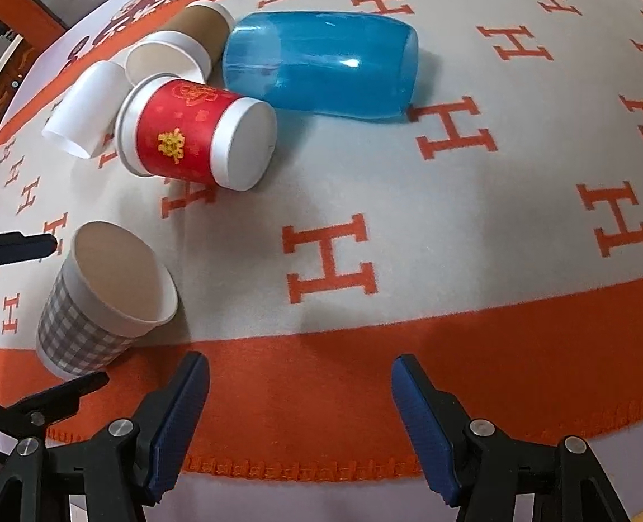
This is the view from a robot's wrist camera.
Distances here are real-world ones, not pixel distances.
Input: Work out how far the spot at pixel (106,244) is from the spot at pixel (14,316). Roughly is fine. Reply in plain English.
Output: Roughly 23 centimeters in a straight line.
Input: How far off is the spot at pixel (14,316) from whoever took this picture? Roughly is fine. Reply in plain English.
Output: The spot at pixel (14,316) sits about 25 centimeters away.
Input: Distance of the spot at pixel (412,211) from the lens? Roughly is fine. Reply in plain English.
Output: I'd estimate 18 centimeters.
